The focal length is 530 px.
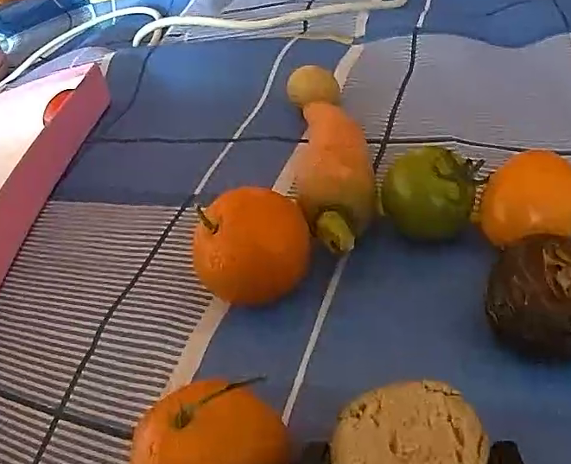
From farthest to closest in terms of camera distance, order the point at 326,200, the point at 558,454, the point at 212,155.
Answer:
the point at 212,155 → the point at 326,200 → the point at 558,454

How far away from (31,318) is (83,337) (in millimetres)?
35

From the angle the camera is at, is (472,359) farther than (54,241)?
No

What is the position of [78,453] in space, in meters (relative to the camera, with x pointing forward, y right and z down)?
(0.147, -0.068, 0.064)

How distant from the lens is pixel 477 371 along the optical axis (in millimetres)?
136

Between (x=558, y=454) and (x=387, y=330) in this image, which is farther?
(x=387, y=330)

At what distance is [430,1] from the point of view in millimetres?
345

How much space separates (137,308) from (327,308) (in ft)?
0.232

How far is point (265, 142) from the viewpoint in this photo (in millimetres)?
253

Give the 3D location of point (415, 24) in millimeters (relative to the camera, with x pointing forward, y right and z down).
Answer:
(311, 75, -133)

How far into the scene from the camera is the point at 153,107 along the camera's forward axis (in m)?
0.306

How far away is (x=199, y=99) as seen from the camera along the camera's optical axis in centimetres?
29.6

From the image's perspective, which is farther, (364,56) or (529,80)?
(364,56)

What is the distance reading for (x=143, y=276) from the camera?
7.88 inches

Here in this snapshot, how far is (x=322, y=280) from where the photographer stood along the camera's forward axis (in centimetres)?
17.6

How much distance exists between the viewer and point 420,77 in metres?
0.265

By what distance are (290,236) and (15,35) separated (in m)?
0.578

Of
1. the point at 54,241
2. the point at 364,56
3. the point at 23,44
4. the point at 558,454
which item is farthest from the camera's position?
the point at 23,44

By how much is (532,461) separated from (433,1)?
0.325 meters

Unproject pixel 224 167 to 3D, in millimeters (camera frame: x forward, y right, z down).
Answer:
(245, -29, -30)

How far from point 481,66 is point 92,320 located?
223mm

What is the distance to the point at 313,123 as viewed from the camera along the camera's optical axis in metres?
0.230

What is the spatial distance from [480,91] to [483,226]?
11.0 cm
